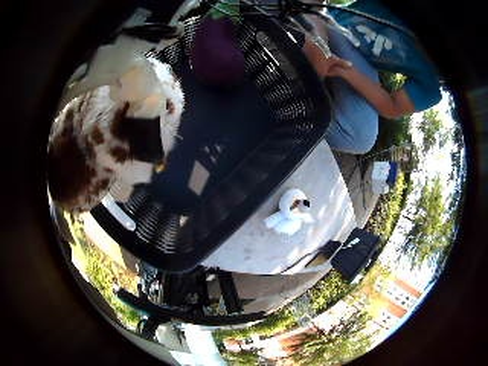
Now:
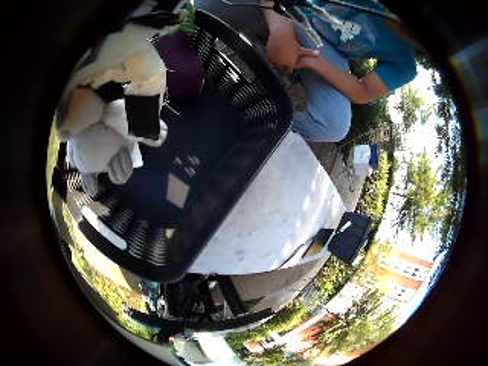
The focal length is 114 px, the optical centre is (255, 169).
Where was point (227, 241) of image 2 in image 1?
[239, 238]
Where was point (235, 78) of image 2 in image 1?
[275, 74]
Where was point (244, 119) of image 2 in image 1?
[278, 117]
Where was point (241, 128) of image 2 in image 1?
[273, 126]
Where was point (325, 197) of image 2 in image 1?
[340, 209]
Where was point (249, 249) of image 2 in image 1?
[257, 249]
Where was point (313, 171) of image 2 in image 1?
[333, 181]
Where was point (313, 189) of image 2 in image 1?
[330, 199]
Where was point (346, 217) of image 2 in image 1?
[356, 233]
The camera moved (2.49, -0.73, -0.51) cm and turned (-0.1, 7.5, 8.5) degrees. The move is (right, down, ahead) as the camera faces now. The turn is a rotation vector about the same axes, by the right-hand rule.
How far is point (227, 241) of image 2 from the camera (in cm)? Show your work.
In image 1: (239, 238)
Lens distortion: too large to triangulate
Depth by eye ≈ 30.5 cm
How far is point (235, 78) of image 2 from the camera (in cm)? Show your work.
In image 1: (275, 74)
Lens distortion: too large to triangulate
Depth by eye ≈ 18.4 cm
